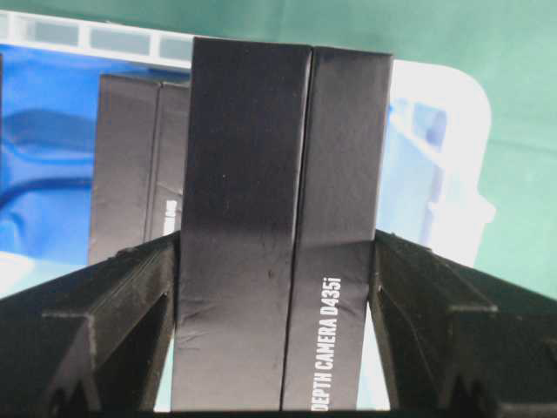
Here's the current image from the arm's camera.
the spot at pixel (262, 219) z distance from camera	6 inches
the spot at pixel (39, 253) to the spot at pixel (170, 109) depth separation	6 inches
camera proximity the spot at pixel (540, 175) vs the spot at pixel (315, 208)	The spot at pixel (315, 208)
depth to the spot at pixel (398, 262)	5 inches
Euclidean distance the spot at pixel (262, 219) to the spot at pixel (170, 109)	6 inches
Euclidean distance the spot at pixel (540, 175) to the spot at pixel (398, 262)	13 inches
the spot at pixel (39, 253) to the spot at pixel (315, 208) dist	14 inches
